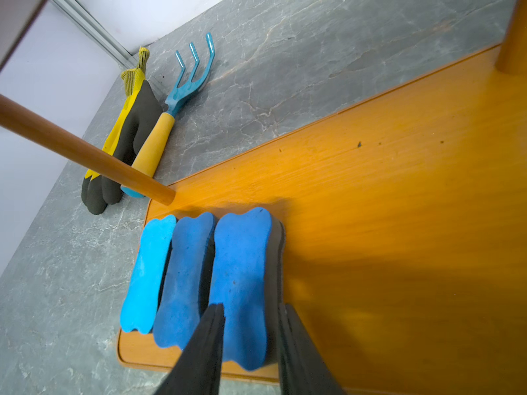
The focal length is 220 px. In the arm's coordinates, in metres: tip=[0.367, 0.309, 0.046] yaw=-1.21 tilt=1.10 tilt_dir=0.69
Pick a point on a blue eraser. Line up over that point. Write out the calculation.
Blue eraser: pixel (244, 284)
Going straight down, the gripper lands at: (251, 318)
Gap right in the image ≈ -0.002 m
Gap up in the image ≈ 0.014 m
Image right, in the arm's axes = (cos(yaw), sin(yaw)) = (cos(-1.21), sin(-1.21)) = (0.353, -0.936)
Image up, in the arm's axes = (-sin(yaw), cos(yaw)) = (0.936, 0.353)
Move = gap right × image right + gap up × image up = -0.002 × (0.353, -0.936) + 0.014 × (0.936, 0.353) = (0.012, 0.007) m
Goal = tip + move = (0.367, 0.309) + (0.012, 0.007) = (0.379, 0.316) m
Length of the move = √(0.012² + 0.007²) = 0.014 m
Lined up before the move (within 0.02 m)? 0.014 < 0.02, so yes
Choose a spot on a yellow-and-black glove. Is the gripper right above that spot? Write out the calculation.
Yellow-and-black glove: pixel (131, 136)
Going straight down, the gripper lands at: (251, 318)
Gap right in the image ≈ -0.180 m
Gap up in the image ≈ 0.194 m
Image right, in the arm's axes = (cos(yaw), sin(yaw)) = (cos(-1.21), sin(-1.21)) = (0.353, -0.936)
Image up, in the arm's axes = (-sin(yaw), cos(yaw)) = (0.936, 0.353)
Move = gap right × image right + gap up × image up = -0.180 × (0.353, -0.936) + 0.194 × (0.936, 0.353) = (0.118, 0.237) m
Goal = tip + move = (0.367, 0.309) + (0.118, 0.237) = (0.485, 0.546) m
Length of the move = √(0.118² + 0.237²) = 0.265 m
Lined up (within 0.02 m)? 0.265 ≥ 0.02, so no
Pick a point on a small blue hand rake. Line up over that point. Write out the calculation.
Small blue hand rake: pixel (190, 75)
Going straight down, the gripper lands at: (251, 318)
Gap right in the image ≈ -0.112 m
Gap up in the image ≈ 0.282 m
Image right, in the arm's axes = (cos(yaw), sin(yaw)) = (cos(-1.21), sin(-1.21)) = (0.353, -0.936)
Image up, in the arm's axes = (-sin(yaw), cos(yaw)) = (0.936, 0.353)
Move = gap right × image right + gap up × image up = -0.112 × (0.353, -0.936) + 0.282 × (0.936, 0.353) = (0.224, 0.204) m
Goal = tip + move = (0.367, 0.309) + (0.224, 0.204) = (0.591, 0.513) m
Length of the move = √(0.224² + 0.204²) = 0.303 m
Lined up before the move (within 0.02 m)? 0.303 ≥ 0.02, so no
